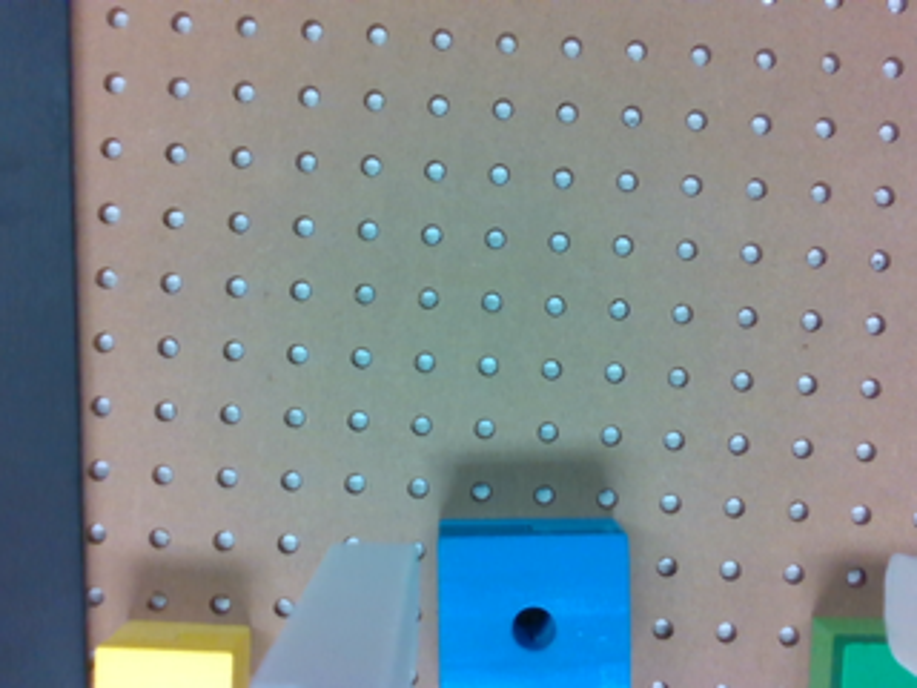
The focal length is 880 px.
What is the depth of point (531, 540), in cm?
32.1
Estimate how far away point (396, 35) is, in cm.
34.5
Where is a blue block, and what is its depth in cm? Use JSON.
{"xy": [534, 594], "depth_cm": 32.1}
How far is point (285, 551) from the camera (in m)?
0.351
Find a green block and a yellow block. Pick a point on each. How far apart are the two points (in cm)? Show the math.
Green block: at (863, 655), depth: about 32.5 cm
Yellow block: at (170, 655), depth: about 32.3 cm
Gap in the image plane: about 25.4 cm
Depth gap = 32.5 - 32.3 = 0.2 cm
Total distance = sqrt(gap in the image plane^2 + depth gap^2) = sqrt(25.4^2 + 0.2^2) = 25.4 cm
